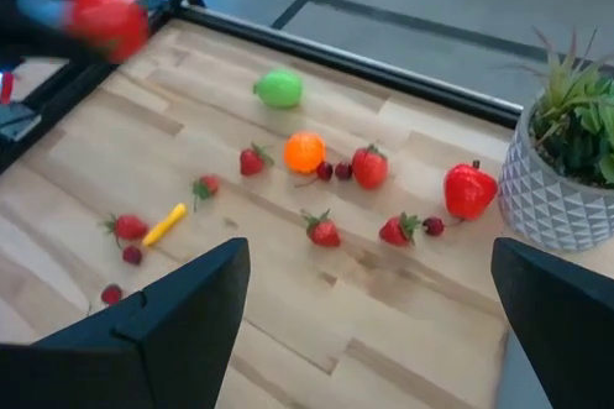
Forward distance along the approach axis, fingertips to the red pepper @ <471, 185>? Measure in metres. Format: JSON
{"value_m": 0.306}
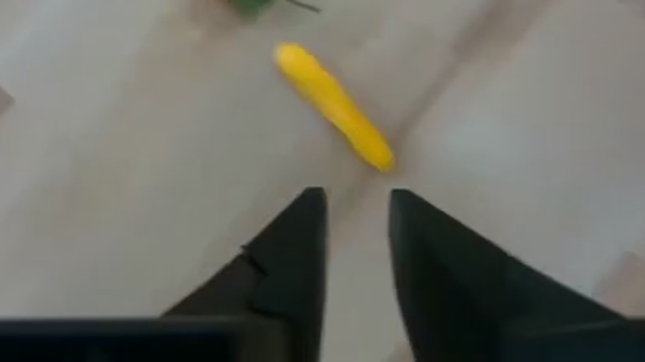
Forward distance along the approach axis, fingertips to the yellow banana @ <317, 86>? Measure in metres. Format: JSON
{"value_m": 0.115}
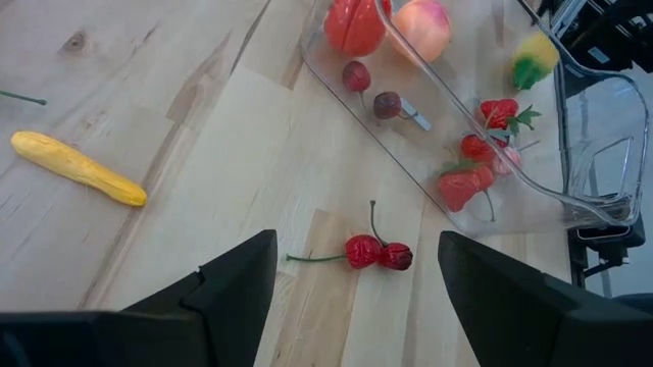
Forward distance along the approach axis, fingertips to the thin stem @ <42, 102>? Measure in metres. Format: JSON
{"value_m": 0.085}
